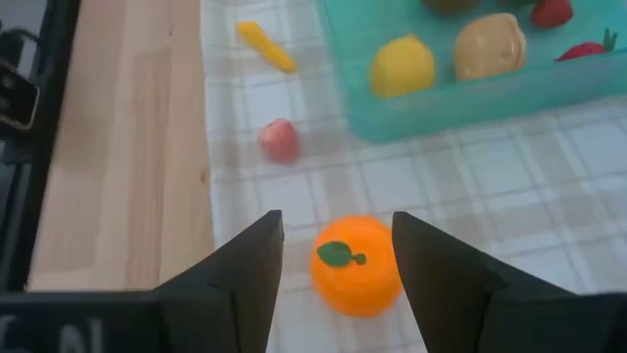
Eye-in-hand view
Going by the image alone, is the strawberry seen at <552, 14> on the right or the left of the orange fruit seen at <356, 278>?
right

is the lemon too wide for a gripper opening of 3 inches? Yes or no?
no

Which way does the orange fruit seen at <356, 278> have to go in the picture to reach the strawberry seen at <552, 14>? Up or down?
up

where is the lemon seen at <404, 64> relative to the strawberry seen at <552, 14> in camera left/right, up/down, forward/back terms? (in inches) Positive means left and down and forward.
(+4.8, +2.0, -1.4)

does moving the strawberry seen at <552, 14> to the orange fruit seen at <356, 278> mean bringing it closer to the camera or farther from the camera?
closer

